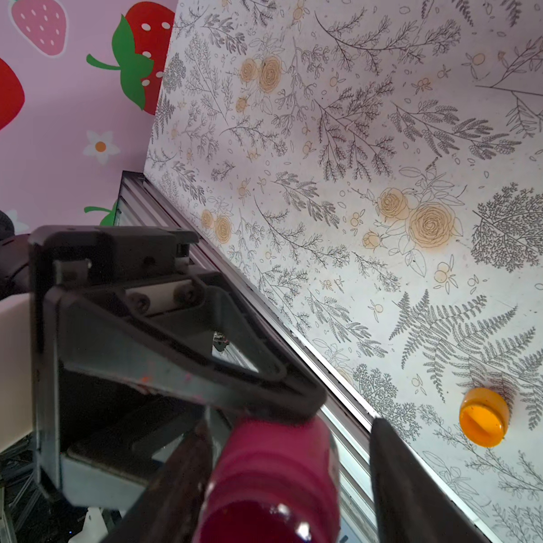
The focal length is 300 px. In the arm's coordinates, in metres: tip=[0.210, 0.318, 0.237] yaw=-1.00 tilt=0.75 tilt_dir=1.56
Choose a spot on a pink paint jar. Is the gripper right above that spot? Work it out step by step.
Pink paint jar: pixel (273, 481)
Spot straight below the gripper: (290, 440)
Offset right in the image ≈ 0.011 m, after correcting for the viewing angle (in raw pixels, the point is left of the landing spot)
Offset up in the image ≈ 0.006 m, after correcting for the viewing angle (in raw pixels, the point is below the landing spot)
Image right, in the arm's axes = (cos(yaw), sin(yaw)) = (cos(-1.00), sin(-1.00)) = (0.540, -0.841)
Image up, in the arm's axes = (-sin(yaw), cos(yaw)) = (0.841, 0.540)
Move = offset right * image right + offset up * image up = 0.011 * (0.540, -0.841) + 0.006 * (0.841, 0.540) = (0.011, -0.006) m
New position = tip + move = (0.210, 0.318) + (0.011, -0.006) = (0.221, 0.312) m
Distance to move = sqrt(0.011^2 + (-0.006)^2) = 0.013 m
Lined up (within 0.02 m)? 0.013 < 0.02, so yes
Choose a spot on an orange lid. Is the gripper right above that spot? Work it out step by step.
Orange lid: pixel (485, 413)
Spot straight below the gripper: (290, 440)
Offset right in the image ≈ 0.035 m
Offset up in the image ≈ -0.065 m, after correcting for the viewing angle (in raw pixels, the point is above the landing spot)
Image right, in the arm's axes = (cos(yaw), sin(yaw)) = (cos(-1.00), sin(-1.00)) = (0.540, -0.841)
Image up, in the arm's axes = (-sin(yaw), cos(yaw)) = (0.841, 0.540)
Move = offset right * image right + offset up * image up = 0.035 * (0.540, -0.841) + (-0.065) * (0.841, 0.540) = (-0.036, -0.065) m
New position = tip + move = (0.210, 0.318) + (-0.036, -0.065) = (0.174, 0.253) m
Distance to move = sqrt((-0.036)^2 + (-0.065)^2) = 0.074 m
Lined up (within 0.02 m)? 0.074 >= 0.02, so no
